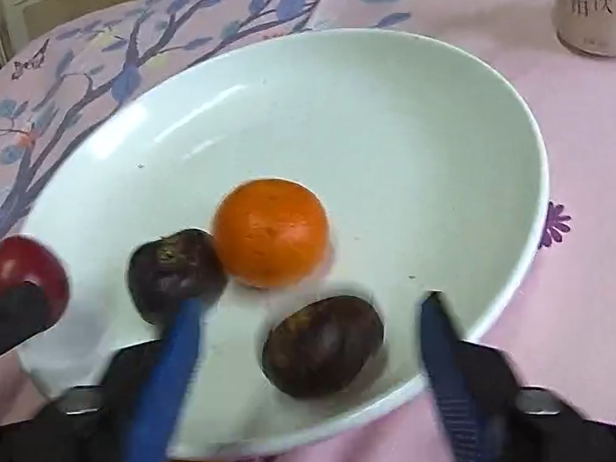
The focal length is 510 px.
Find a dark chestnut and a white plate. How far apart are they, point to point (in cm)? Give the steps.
Dark chestnut: pixel (324, 344), depth ≈ 15.9 cm
White plate: pixel (421, 150), depth ≈ 25.0 cm
Difference in the image plane ≈ 8.4 cm
Depth difference = 25.0 − 15.9 = 9.1 cm
Total distance = √(difference in the image plane² + depth difference²) = √(8.4² + 9.1²) = 12.4 cm
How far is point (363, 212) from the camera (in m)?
0.236
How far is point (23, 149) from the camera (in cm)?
39.3
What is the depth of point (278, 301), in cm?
20.6
